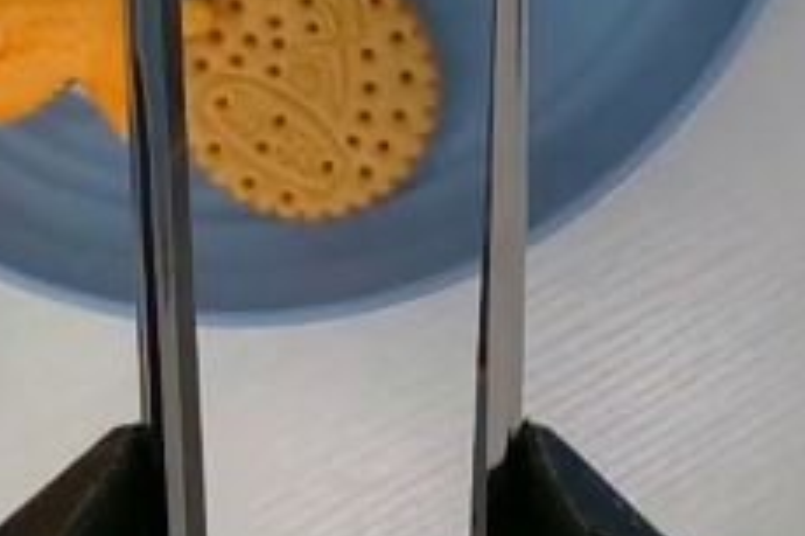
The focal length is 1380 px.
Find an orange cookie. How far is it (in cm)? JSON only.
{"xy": [309, 68], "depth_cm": 23.8}
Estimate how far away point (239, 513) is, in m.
0.28
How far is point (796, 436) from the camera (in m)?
0.27
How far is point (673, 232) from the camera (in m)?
0.26
